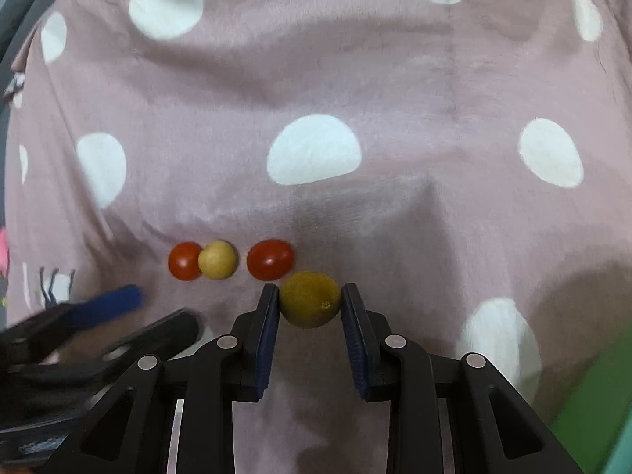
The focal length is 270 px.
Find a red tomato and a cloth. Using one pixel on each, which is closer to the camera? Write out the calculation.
Red tomato: at (271, 258), depth: about 15.6 cm
Cloth: at (429, 105), depth: about 17.9 cm
Depths: 15.6 < 17.9
Closer: red tomato
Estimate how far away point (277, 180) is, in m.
0.183
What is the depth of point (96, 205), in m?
0.194
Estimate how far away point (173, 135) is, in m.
0.196
